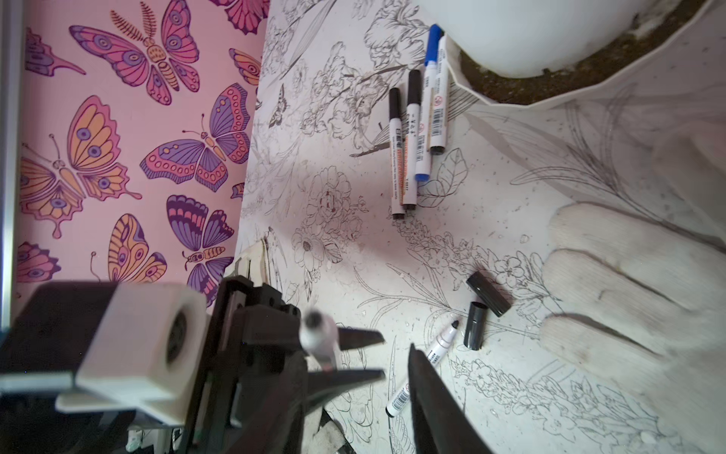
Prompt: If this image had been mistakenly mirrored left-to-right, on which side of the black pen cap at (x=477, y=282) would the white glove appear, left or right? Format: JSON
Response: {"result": "left"}

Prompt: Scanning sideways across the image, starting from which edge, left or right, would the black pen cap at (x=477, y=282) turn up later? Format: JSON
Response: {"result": "left"}

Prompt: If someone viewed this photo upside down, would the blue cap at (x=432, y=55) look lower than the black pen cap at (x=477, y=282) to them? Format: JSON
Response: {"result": "yes"}

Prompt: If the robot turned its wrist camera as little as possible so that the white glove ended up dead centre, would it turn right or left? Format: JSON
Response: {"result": "right"}

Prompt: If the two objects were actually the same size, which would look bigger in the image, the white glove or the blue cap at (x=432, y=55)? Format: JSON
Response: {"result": "the white glove"}

